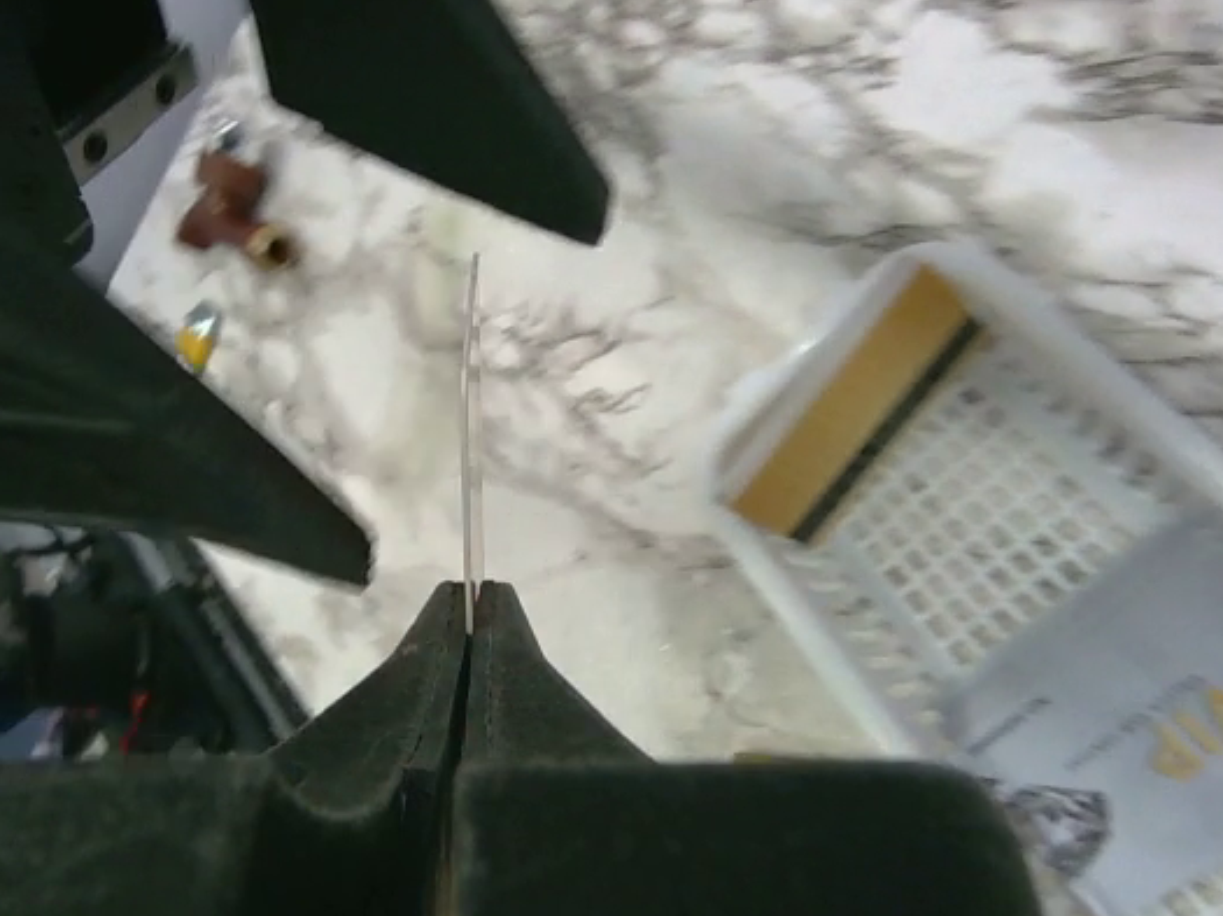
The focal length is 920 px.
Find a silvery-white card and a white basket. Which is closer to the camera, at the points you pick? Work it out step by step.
Silvery-white card: at (1107, 726), depth ≈ 23.1 cm
White basket: at (1040, 462), depth ≈ 26.3 cm
Comparison: 23.1 < 26.3
Closer to the camera: silvery-white card
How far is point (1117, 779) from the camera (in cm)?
22.9
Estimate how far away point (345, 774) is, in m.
0.073
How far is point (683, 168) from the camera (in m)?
0.361
